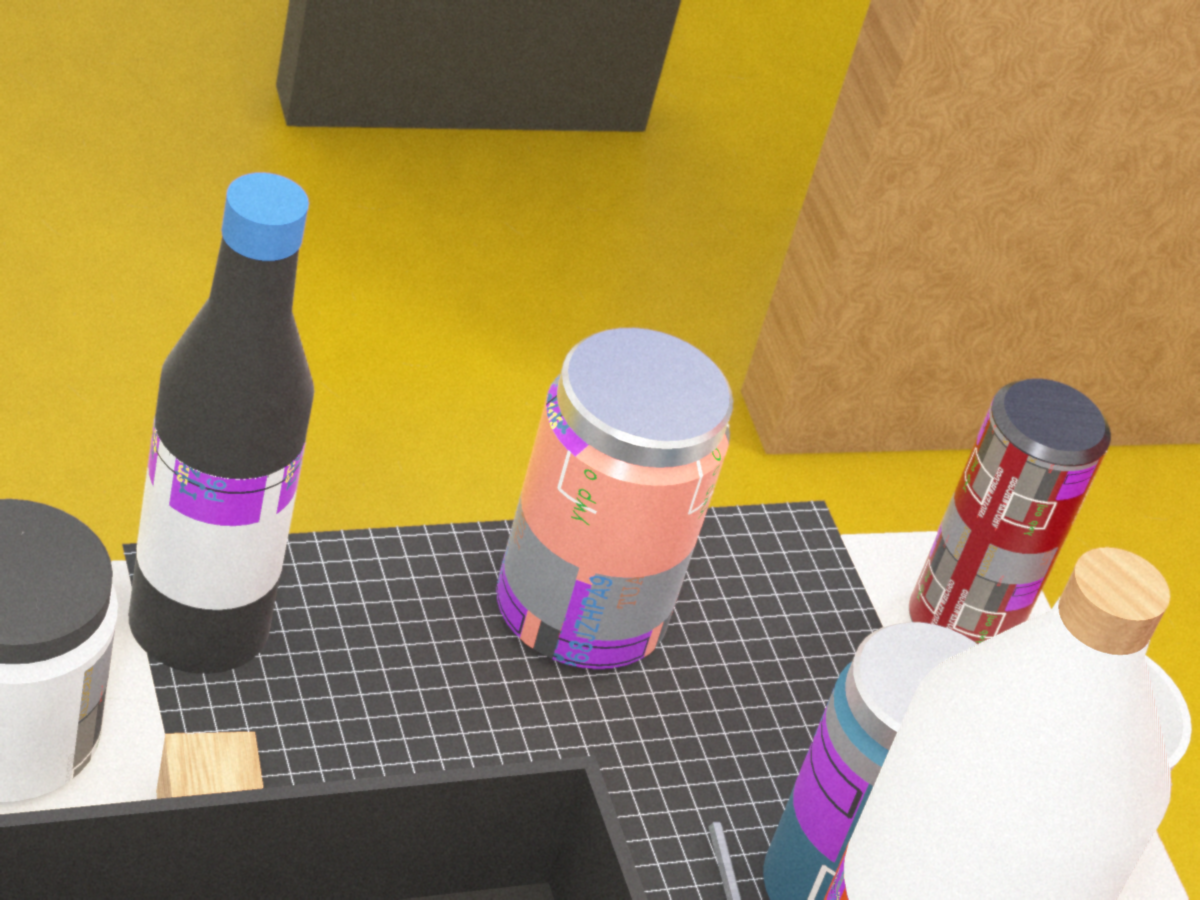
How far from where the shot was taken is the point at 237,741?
1062 mm

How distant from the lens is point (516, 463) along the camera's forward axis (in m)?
2.529

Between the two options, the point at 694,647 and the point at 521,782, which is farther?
the point at 694,647

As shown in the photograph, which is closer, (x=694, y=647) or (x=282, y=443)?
(x=282, y=443)

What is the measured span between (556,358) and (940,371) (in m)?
0.373

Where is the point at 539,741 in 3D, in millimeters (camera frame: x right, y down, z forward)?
(-25, 123, 1142)

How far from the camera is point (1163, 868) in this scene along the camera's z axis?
3.820ft

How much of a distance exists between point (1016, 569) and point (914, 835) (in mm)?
334

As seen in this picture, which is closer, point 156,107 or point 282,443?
point 282,443

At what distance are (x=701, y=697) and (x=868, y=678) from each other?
0.561 feet

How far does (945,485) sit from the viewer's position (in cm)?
263.4

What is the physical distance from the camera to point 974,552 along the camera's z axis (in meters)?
1.185

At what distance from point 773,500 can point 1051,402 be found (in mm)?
1406

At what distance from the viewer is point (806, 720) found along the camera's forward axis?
3.879ft

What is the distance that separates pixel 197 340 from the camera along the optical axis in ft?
3.380

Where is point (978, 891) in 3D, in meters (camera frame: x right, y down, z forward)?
(0.120, 0.140, 0.860)

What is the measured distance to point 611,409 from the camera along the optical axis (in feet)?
3.584
